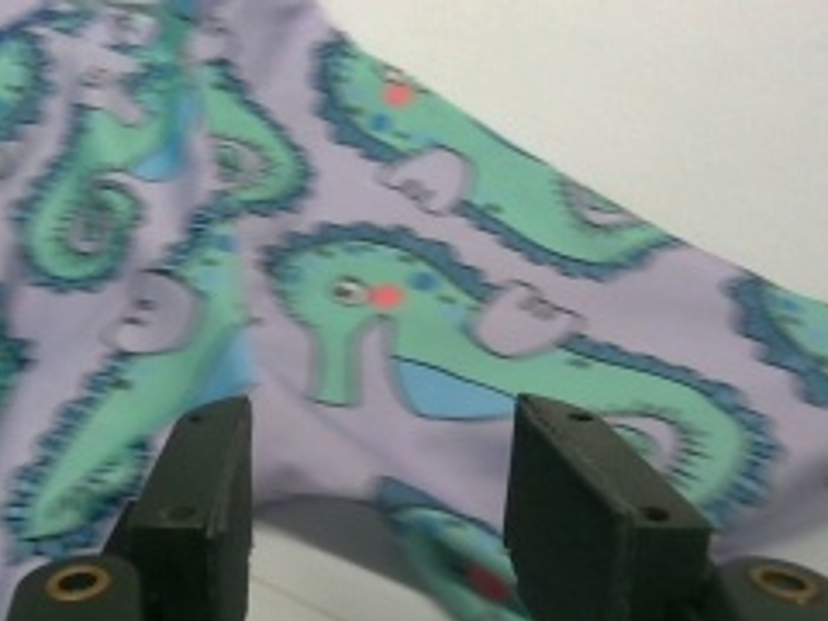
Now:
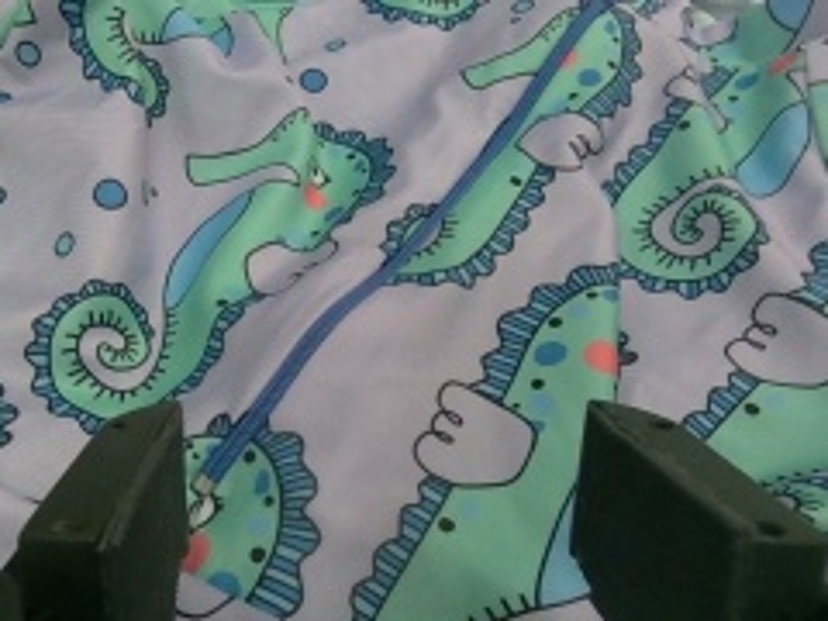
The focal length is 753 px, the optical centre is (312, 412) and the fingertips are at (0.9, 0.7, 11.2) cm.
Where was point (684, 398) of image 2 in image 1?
[60, 391]
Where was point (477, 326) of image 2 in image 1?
out of view
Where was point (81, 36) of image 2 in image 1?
out of view
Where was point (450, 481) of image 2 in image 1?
out of view
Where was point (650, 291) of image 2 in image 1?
[61, 294]
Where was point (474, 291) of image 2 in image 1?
out of view
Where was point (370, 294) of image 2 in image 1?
out of view
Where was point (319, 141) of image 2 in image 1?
out of view
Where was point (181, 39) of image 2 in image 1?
out of view
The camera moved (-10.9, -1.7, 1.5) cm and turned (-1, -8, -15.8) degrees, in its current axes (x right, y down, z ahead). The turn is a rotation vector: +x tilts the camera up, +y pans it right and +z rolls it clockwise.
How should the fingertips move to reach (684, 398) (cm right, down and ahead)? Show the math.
In image 1: (60, 391)
Lens distortion: small
Corrected for the turn = (60, 391) rotated by (1, 8, 15.8) degrees = (187, 327)
Parallax in x = 187 − 684 = -497 px
Pixels from centre = 187 − 312 = -125 px
Depth = (focal length × move right − pixels from centre × move ahead) ÷ parallax = (753 × (-10.9) − (-125) × 1.5) ÷ (-497) = (-8207.7 − (-187.5)) ÷ (-497) = -8020.2 ÷ (-497) = 16.1 cm
Right of the camera = (x − centre x) × depth ÷ focal length = (684 − 312) × 16.1 ÷ 753 = 8.0 cm
Down from the camera = (y − centre y) × depth ÷ focal length = (398 − 412) × 16.1 ÷ 753 = -0.3 cm
From the fingertips = (right, down, depth) − fingertips = (8.0, -0.3, 16.1) − (0.9, 0.7, 11.2) = (7.1, -1.0, 4.9) cm
Between the fingers? no
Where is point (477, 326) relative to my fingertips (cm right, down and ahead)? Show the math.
In image 1: out of view, so can't triangulate
Estimated depth ≈ 16.4 cm
Right of the camera = (x − centre x) × depth ÷ focal length = (477 − 312) × 16.4 ÷ 753 = 3.6 cm
Down from the camera = (y − centre y) × depth ÷ focal length = (326 − 412) × 16.4 ÷ 753 = -1.9 cm
From the fingertips = (right, down, depth) − fingertips = (3.6, -1.9, 16.4) − (0.9, 0.7, 11.2) = (2.7, -2.6, 5.2) cm
Between the fingers? no
